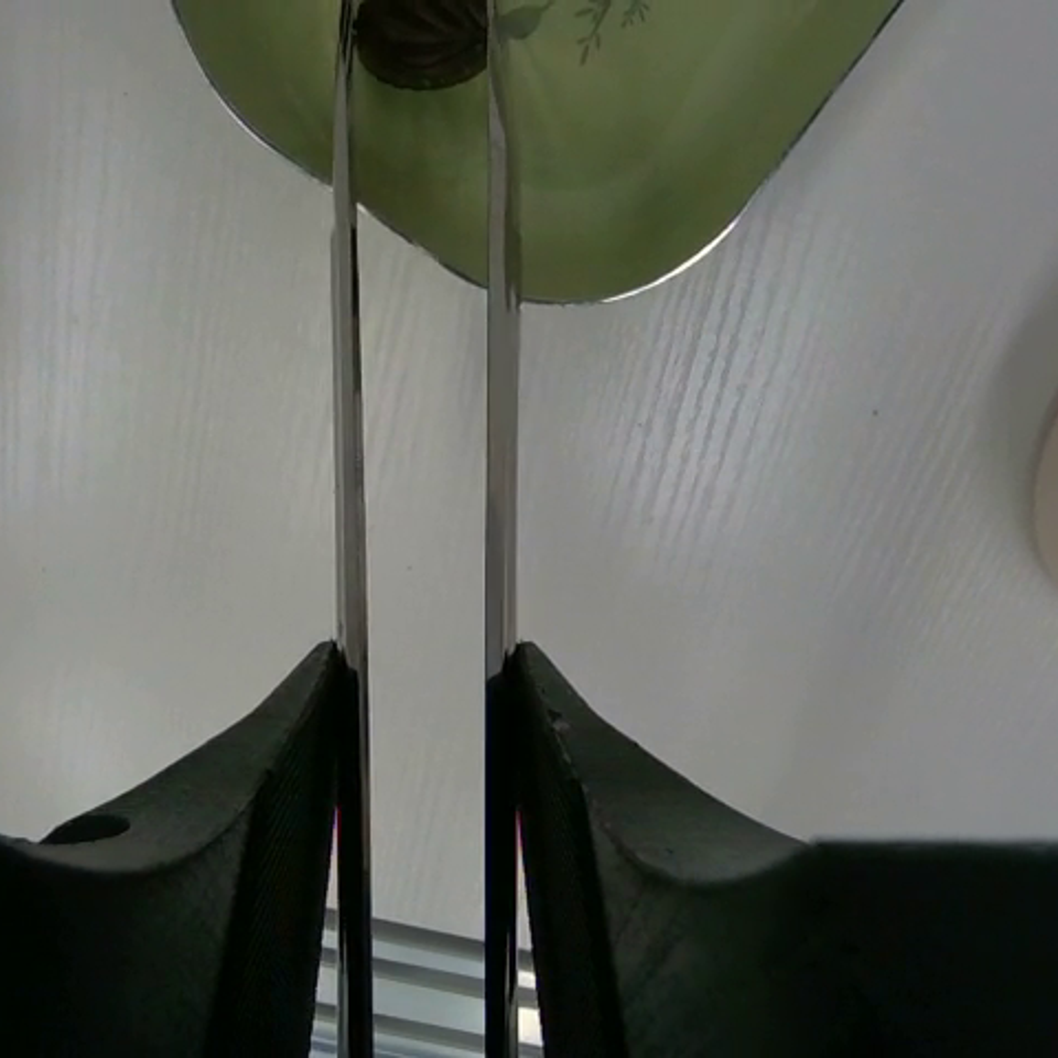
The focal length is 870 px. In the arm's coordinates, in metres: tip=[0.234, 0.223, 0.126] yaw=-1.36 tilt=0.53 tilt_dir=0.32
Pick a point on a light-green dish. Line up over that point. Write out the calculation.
Light-green dish: pixel (655, 109)
Where the gripper would land: (455, 474)
Offset right in the image ≈ 0.049 m
Offset up in the image ≈ 0.098 m
Image right, in the arm's axes = (cos(yaw), sin(yaw)) = (cos(-1.36), sin(-1.36)) = (0.209, -0.978)
Image up, in the arm's axes = (-sin(yaw), cos(yaw)) = (0.978, 0.209)
Move = offset right × image right + offset up × image up = 0.049 × (0.209, -0.978) + 0.098 × (0.978, 0.209) = (0.106, -0.027) m
Goal = tip + move = (0.234, 0.223) + (0.106, -0.027) = (0.340, 0.196) m
Length of the move = √(0.106² + (-0.027)²) = 0.109 m
Lined up before the move (within 0.02 m)? 0.109 ≥ 0.02, so no
